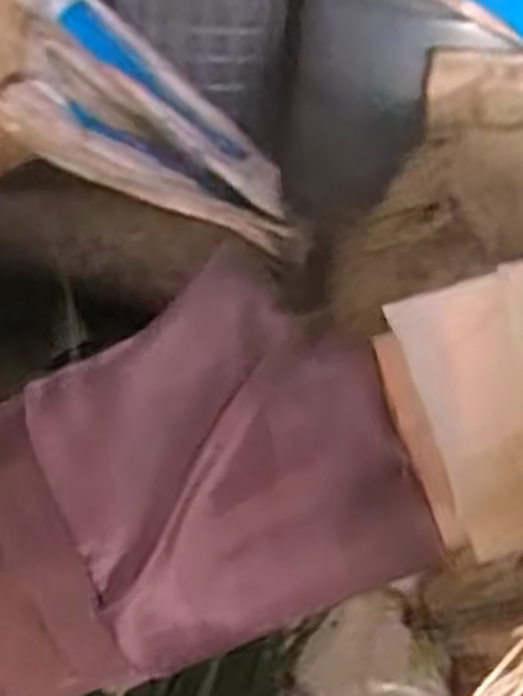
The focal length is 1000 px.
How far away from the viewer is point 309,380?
0.239m

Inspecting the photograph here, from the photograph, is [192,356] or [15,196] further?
[15,196]

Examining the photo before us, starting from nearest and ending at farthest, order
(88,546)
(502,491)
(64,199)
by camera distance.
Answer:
1. (502,491)
2. (88,546)
3. (64,199)

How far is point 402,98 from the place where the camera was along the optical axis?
1.291m

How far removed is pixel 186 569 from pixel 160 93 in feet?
3.989

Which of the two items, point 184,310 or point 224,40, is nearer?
point 184,310

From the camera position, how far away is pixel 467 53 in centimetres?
122.6

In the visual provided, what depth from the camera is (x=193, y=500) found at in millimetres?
239

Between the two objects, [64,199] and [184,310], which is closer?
[184,310]

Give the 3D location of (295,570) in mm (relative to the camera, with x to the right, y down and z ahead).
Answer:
(8, 55, 246)

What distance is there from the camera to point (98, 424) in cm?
25.1

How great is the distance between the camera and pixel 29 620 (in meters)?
0.253

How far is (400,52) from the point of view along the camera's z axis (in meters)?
1.247

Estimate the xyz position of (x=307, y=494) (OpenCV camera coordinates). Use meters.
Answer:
(0.011, 0.035, 0.235)

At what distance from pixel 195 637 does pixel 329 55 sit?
116.1 cm

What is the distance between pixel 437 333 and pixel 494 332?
13 mm

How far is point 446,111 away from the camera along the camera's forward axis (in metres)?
1.258

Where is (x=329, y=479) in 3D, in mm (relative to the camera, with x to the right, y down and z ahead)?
(16, 31, 234)

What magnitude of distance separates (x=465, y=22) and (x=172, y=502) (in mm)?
1088

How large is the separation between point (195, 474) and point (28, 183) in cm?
111.1

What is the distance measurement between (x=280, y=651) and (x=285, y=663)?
11mm

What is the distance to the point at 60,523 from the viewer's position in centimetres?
24.6

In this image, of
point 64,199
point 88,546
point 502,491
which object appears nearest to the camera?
point 502,491
